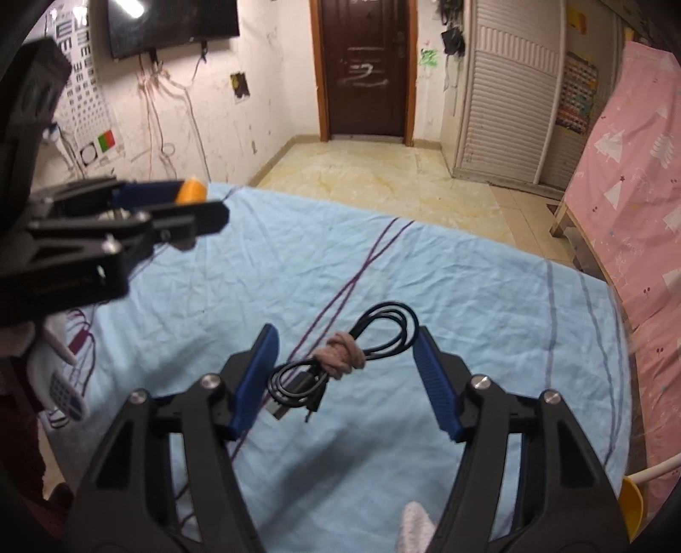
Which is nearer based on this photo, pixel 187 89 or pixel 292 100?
pixel 187 89

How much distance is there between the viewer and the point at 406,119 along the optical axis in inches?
83.45

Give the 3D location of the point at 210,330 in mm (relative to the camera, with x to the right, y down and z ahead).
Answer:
(-101, 46, 173)

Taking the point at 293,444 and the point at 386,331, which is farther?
the point at 386,331

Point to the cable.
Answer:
(341, 366)

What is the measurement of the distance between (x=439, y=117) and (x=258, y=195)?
2.372 metres

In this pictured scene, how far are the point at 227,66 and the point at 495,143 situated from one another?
190.6cm

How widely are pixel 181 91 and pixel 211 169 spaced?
51.6 centimetres

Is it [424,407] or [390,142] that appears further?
[390,142]

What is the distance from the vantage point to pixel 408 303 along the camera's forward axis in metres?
0.184

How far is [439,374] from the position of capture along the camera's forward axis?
0.082 m

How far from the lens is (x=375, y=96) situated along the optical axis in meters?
2.056

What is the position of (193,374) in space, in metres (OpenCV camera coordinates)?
(-0.104, 0.073, 0.148)

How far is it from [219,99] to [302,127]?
1.249 metres

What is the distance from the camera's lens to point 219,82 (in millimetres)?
1127

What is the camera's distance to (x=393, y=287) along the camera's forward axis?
0.641ft

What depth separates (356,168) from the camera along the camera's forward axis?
6.409ft

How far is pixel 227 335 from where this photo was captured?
0.559 ft
